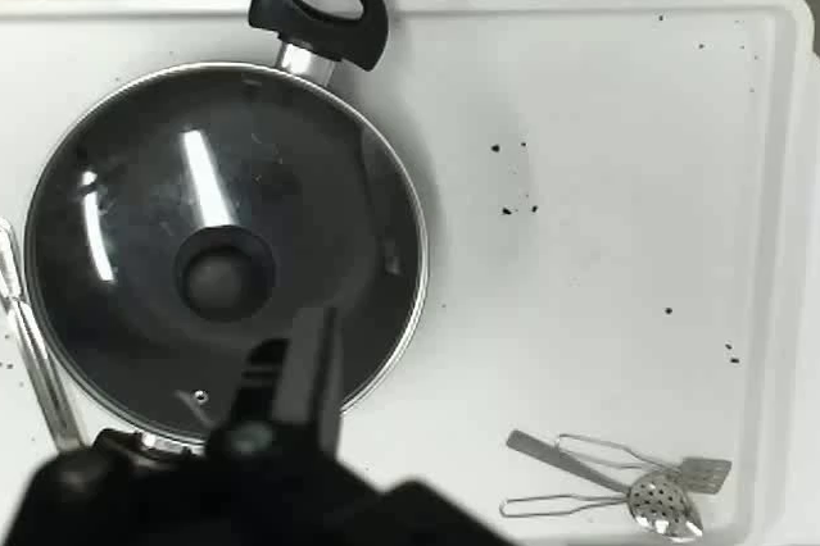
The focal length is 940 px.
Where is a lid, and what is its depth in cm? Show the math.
Pixel: (225, 214)
Edge pixels: (34, 294), (414, 195)
Apparent span = √((414 − 34)² + (294 − 195)²) = 393 px
True span ≈ 26.1 cm
Depth = focal length × true span ÷ apparent span = 940 × 26.1 ÷ 393 = 62.4 cm
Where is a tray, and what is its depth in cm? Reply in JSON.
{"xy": [596, 115], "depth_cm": 68.6}
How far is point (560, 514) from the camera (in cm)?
75.9
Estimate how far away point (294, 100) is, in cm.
59.3
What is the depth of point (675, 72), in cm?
68.2
